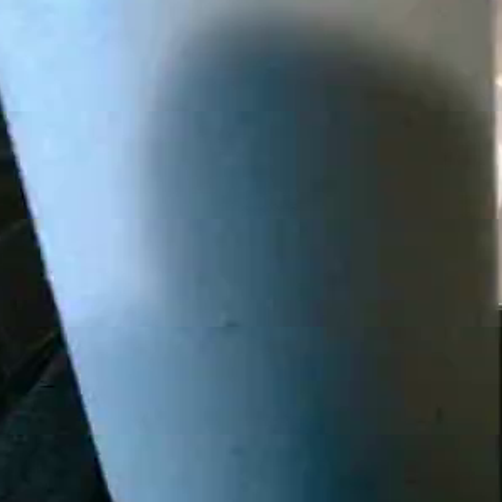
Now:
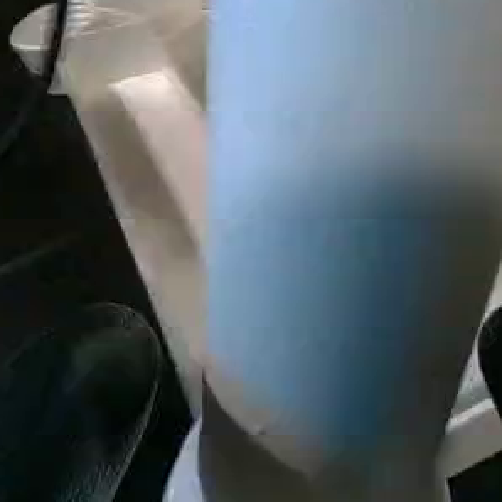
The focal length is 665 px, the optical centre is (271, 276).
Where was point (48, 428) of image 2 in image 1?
on the gripper
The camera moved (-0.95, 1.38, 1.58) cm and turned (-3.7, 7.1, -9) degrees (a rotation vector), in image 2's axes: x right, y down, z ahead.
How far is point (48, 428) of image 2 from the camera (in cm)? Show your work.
Match in image 1: it moves with the camera, so can't triangulate
Depth ≈ 7.0 cm
